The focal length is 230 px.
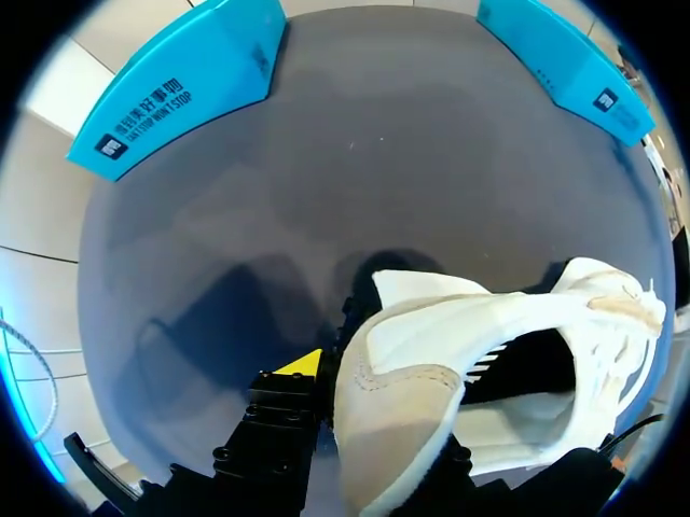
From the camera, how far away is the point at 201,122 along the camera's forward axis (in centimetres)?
21.0

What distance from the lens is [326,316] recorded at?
0.544 ft

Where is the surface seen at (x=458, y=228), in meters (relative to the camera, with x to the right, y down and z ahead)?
(0.090, -0.027, 0.160)

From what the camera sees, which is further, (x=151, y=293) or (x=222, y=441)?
(x=151, y=293)

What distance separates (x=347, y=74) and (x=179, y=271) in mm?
284

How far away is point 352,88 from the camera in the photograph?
7.52 inches

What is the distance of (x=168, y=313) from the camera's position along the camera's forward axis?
188mm

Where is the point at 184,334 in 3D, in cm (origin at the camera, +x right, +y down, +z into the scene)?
(-16.0, 7.1, 18.2)

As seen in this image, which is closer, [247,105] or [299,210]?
[299,210]

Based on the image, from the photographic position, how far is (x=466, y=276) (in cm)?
15.5

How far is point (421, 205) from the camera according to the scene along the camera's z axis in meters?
0.166

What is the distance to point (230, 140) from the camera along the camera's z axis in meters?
0.203

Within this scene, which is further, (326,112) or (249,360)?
(326,112)

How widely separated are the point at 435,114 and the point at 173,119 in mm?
309

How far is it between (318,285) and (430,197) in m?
0.112

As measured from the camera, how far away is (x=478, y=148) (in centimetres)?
16.5

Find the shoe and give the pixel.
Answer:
[529,365]

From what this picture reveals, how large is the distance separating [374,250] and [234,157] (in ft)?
0.559
